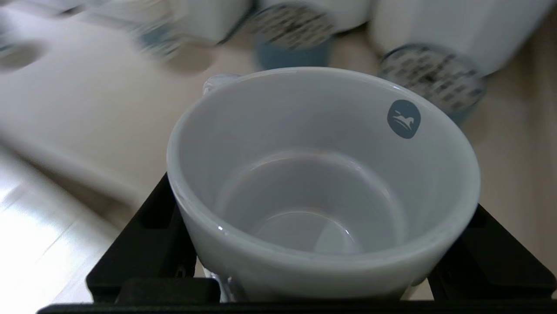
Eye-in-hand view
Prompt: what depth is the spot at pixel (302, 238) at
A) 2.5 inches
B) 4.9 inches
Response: B) 4.9 inches

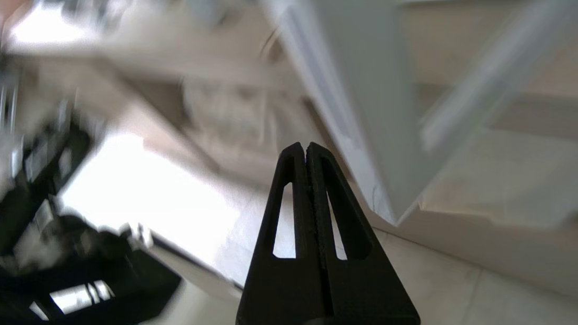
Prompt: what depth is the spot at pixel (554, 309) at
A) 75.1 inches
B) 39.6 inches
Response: B) 39.6 inches

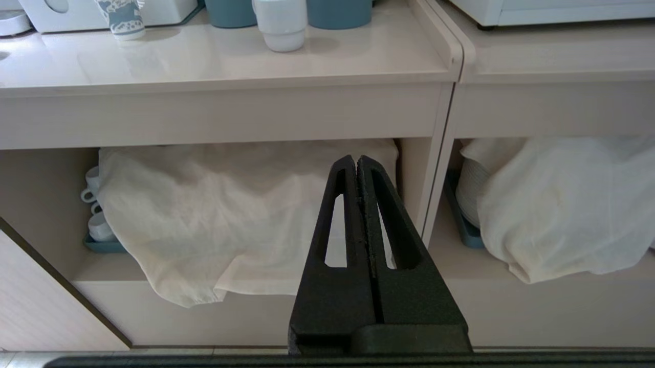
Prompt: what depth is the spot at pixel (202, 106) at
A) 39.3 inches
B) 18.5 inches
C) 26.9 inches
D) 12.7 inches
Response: B) 18.5 inches

